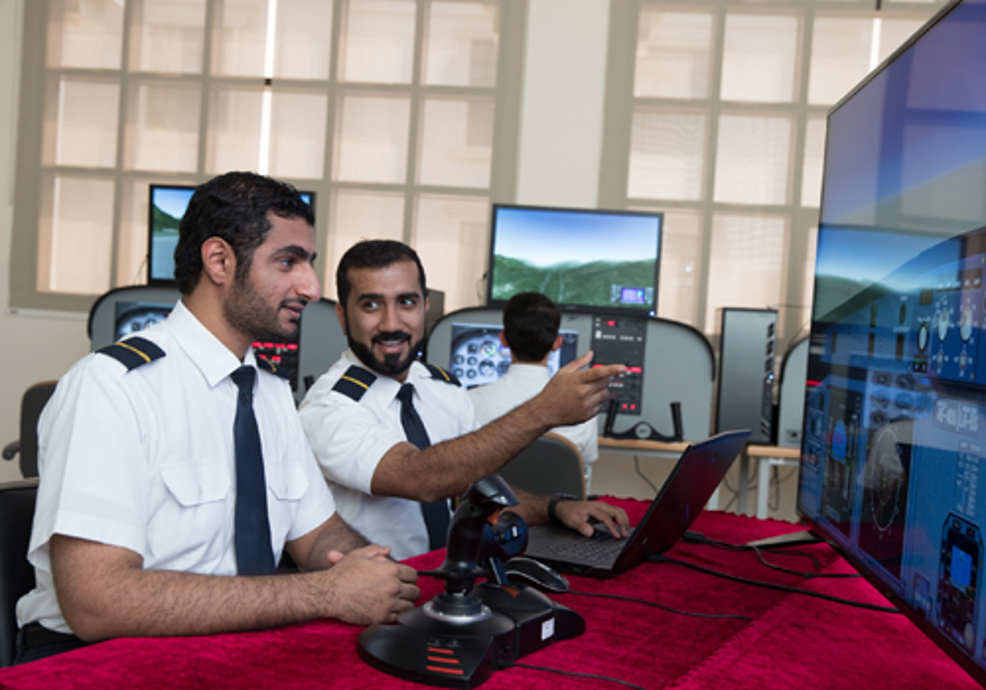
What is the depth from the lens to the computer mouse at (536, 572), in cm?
93.9
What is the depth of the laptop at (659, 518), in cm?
112.0
